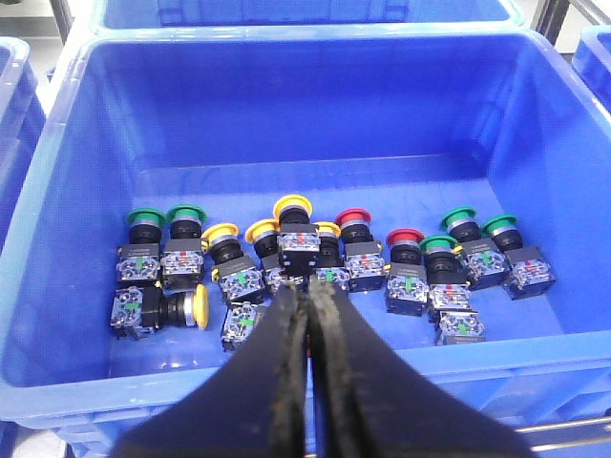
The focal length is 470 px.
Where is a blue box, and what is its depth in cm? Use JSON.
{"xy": [408, 126], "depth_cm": 52.8}
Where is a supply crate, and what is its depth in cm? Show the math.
Pixel: (115, 14)
Opposite edges: (94, 15), (521, 15)
Span in the image = 521 - 94 = 427 px
Physical span ~ 41.5 cm
Distance from the camera = focal length * physical span / span in the image = 470 * 41.5 / 427 = 45.7 cm
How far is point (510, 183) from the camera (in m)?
0.497
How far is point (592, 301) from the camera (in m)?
0.389
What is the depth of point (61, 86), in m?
0.367
